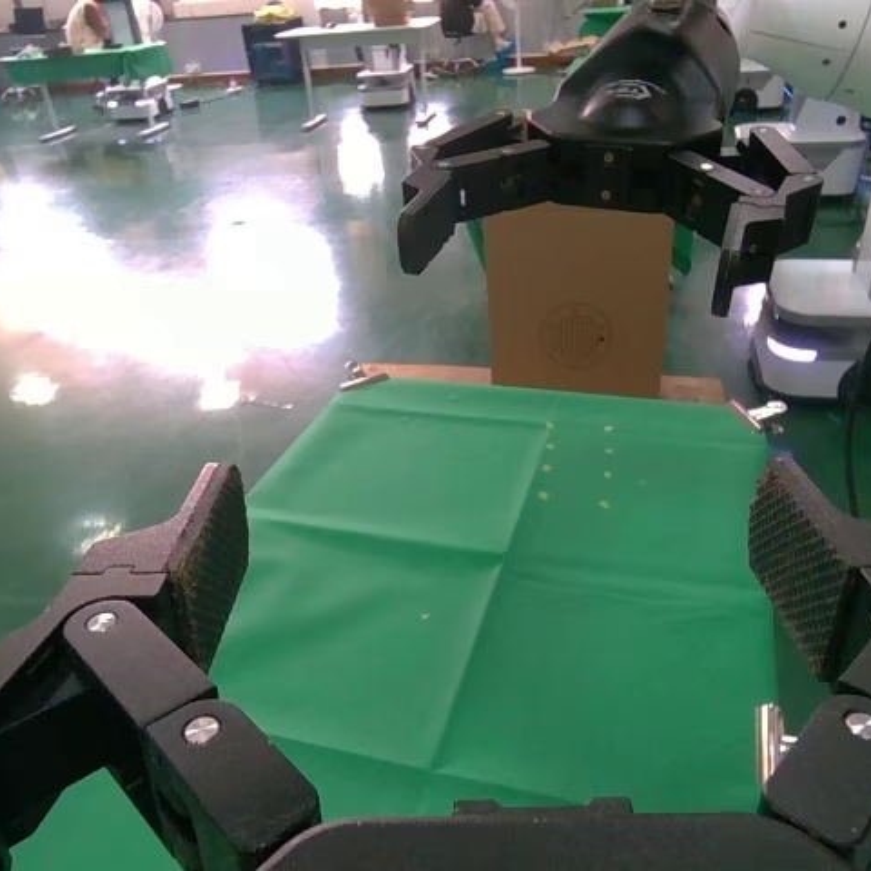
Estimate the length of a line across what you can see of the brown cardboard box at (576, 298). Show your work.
Actual size ≈ 39.0 cm
Edges: (489, 293), (667, 304)
Size in the image = sqrt((667 - 489)^2 + (304 - 293)^2) = 178 px
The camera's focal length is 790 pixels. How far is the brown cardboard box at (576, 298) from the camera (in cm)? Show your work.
Distance from the camera = focal length * actual size / size in the image = 790 * 39.0 / 178 = 173.1 cm
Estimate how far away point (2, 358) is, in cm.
283.7
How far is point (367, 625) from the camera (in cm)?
75.8
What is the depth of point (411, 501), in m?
0.914
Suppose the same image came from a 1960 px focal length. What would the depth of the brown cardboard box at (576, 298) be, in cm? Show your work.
Distance from the camera = focal length * actual size / size in the image = 1960 * 39.0 / 178 = 429.4 cm
